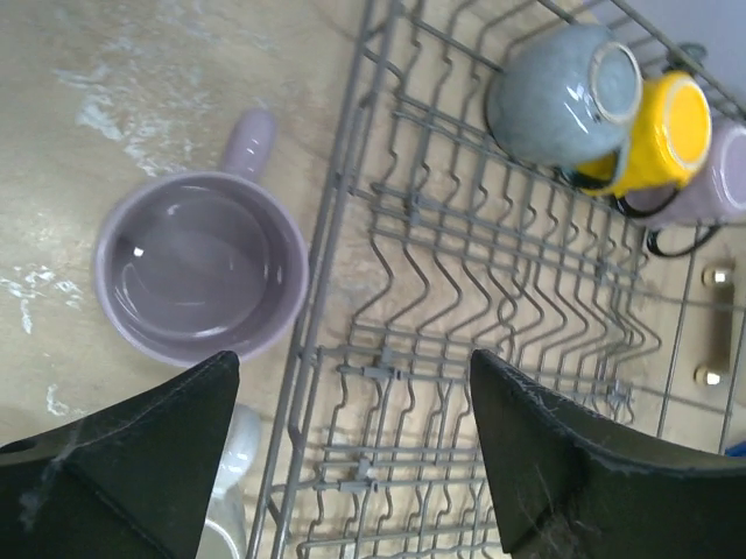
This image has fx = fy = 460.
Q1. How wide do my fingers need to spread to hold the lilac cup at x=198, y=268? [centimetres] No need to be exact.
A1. It's about 9 cm across.

